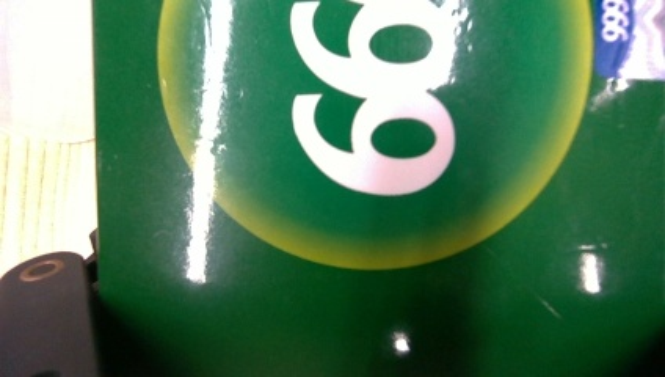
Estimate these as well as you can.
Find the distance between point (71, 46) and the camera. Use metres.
0.123 m.
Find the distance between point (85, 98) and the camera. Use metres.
0.124 m.
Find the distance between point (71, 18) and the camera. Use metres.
0.123 m.
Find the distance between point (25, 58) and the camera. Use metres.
0.123 m.
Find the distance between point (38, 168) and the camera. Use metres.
0.124 m.
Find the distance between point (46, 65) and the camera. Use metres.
0.123 m.
